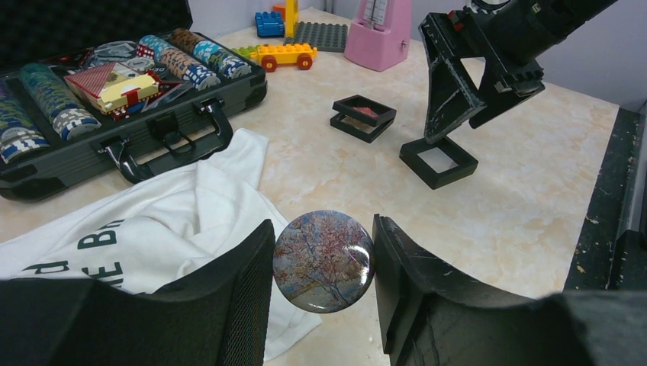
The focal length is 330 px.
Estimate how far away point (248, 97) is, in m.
0.476
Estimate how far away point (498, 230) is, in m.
0.353
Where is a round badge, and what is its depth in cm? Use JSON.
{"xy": [324, 264], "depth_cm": 13.1}
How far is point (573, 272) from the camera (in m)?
0.322
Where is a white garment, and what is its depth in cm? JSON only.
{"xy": [182, 216], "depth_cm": 32.2}
